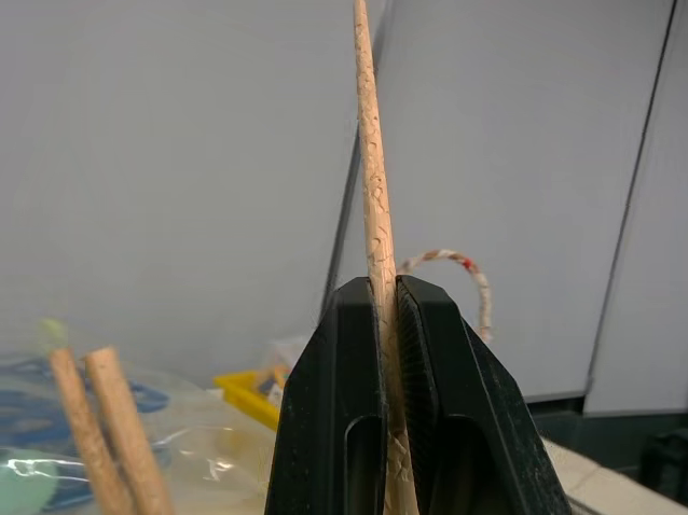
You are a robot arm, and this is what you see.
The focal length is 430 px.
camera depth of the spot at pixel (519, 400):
0.063 m
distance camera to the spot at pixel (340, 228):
0.831 m
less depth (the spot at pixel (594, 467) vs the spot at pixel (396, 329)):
the spot at pixel (396, 329)
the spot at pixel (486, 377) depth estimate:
0.065 m
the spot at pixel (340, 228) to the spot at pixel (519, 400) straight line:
0.772 m
